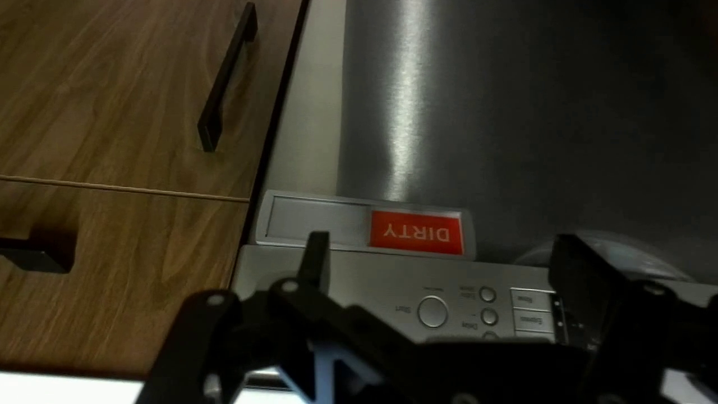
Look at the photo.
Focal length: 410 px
in the picture, is the label down or up relative to the handle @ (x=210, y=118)?
a) down
b) up
-> a) down
For a robot that picked up the handle, which way would it carry it to reach the label, left or right in the frame?
a) right
b) left
-> a) right
